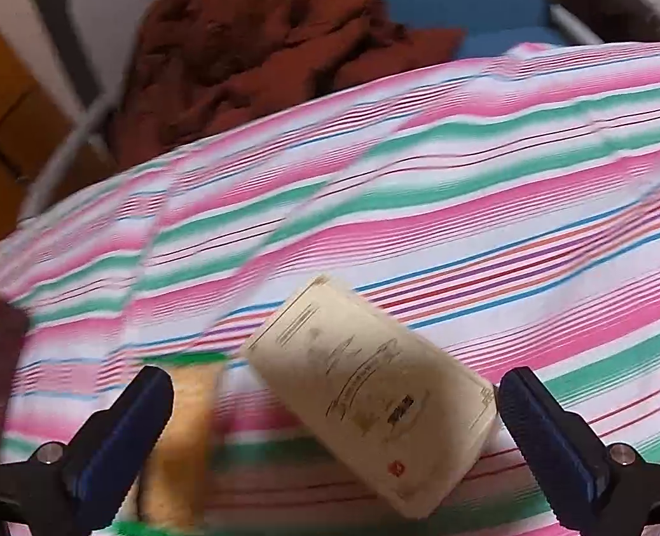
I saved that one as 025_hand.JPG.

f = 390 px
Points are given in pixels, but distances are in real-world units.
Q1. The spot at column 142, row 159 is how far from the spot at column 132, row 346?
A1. ~60.0 centimetres.

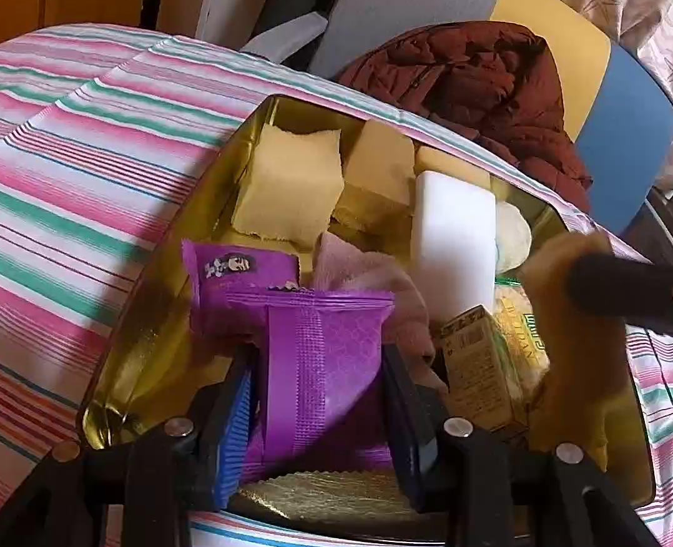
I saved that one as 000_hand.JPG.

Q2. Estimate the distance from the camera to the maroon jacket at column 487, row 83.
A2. ~77.3 centimetres.

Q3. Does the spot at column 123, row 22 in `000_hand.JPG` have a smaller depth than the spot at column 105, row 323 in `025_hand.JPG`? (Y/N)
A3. N.

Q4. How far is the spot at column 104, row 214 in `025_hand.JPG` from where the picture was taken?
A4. ~38.0 centimetres.

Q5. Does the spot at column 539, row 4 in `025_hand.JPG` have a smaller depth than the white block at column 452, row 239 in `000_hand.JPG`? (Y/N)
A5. N.

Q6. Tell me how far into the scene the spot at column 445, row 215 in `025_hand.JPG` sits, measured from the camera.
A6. ~21.6 centimetres.

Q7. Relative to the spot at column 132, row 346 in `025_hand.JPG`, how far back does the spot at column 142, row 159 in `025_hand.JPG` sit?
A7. ~47.1 centimetres.

